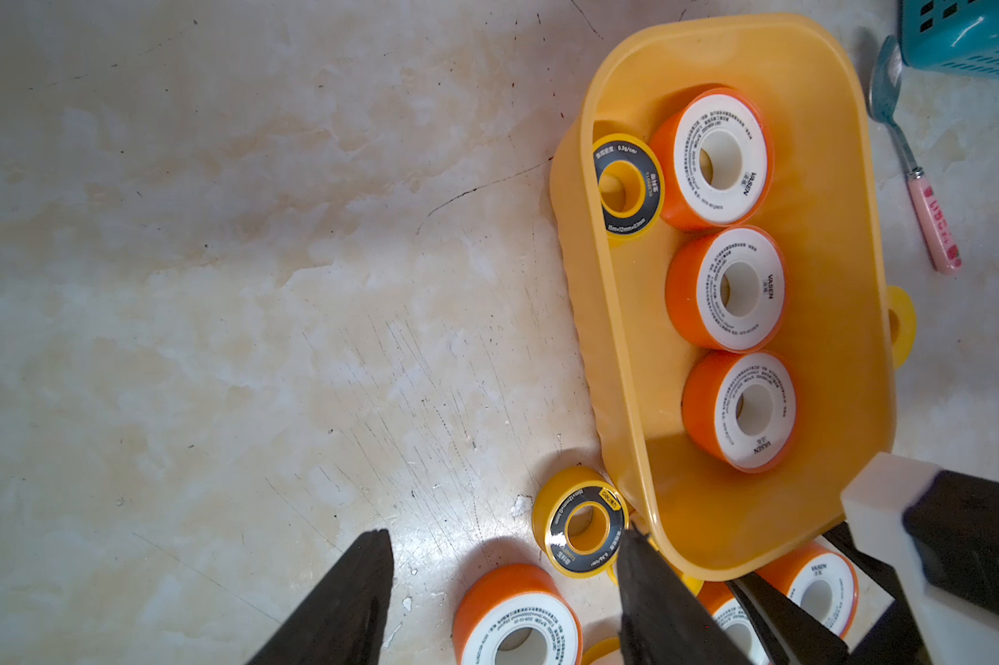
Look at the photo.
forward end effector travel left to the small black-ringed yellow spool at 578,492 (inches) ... 4
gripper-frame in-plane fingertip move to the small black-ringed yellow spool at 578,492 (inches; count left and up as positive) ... [-2, -3]
